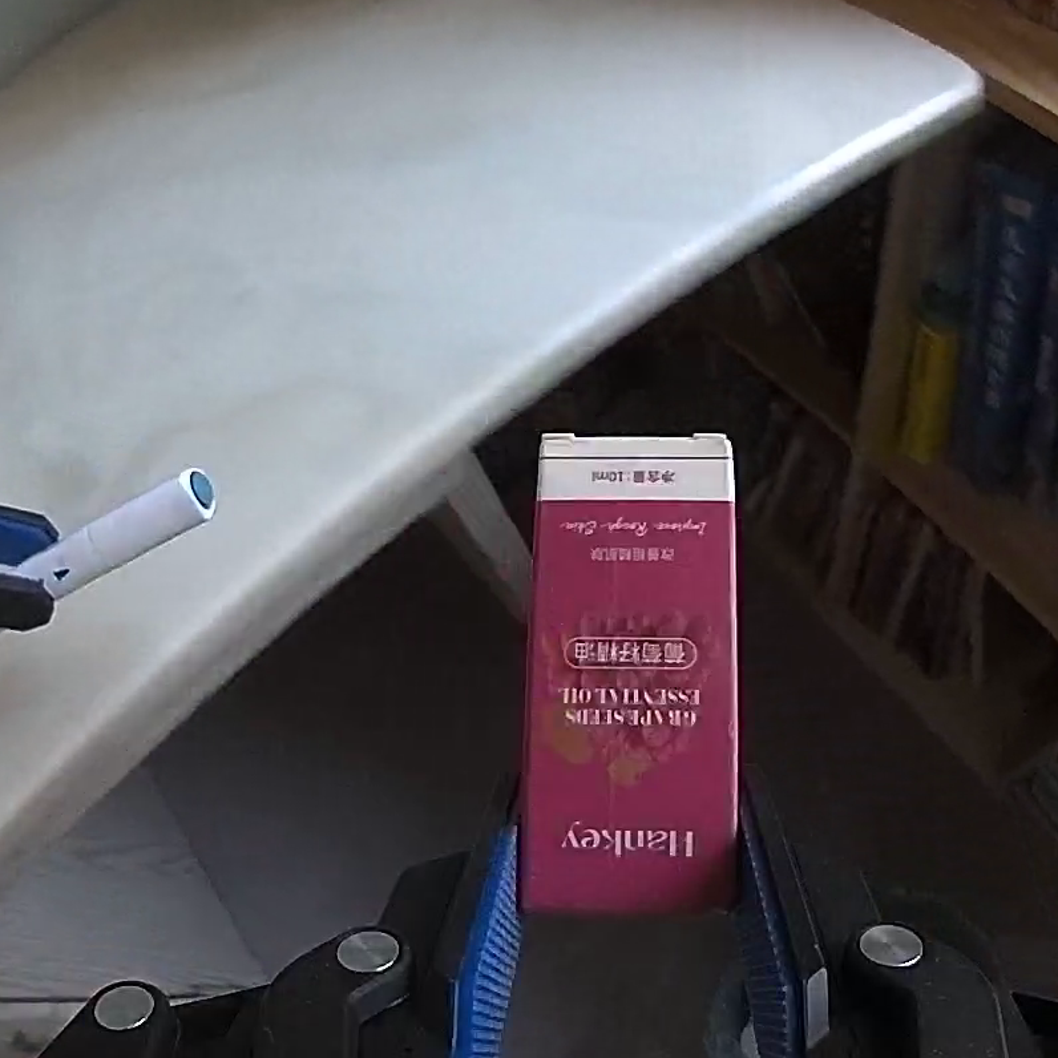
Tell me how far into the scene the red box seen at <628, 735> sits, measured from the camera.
4.1 inches.
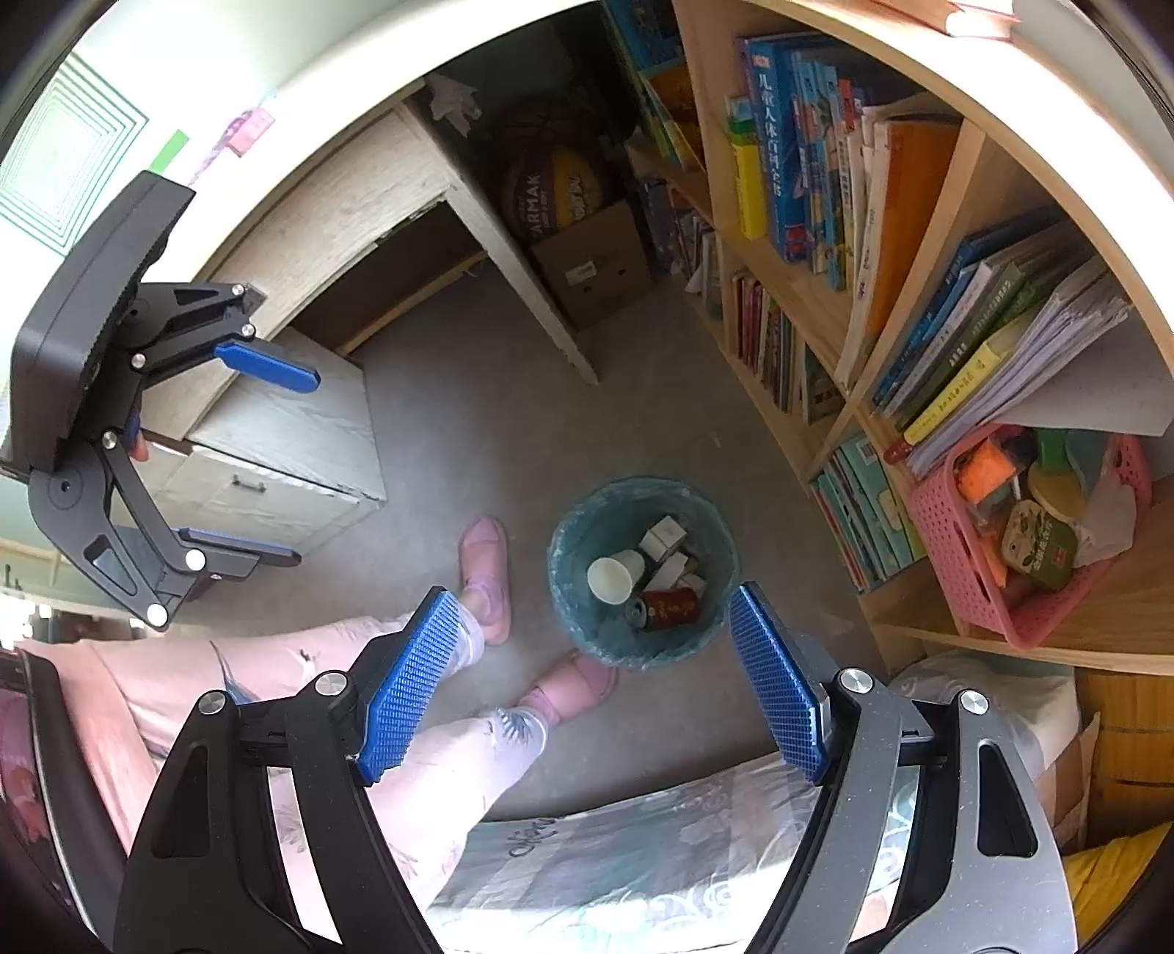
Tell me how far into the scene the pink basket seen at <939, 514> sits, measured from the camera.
11.8 inches.
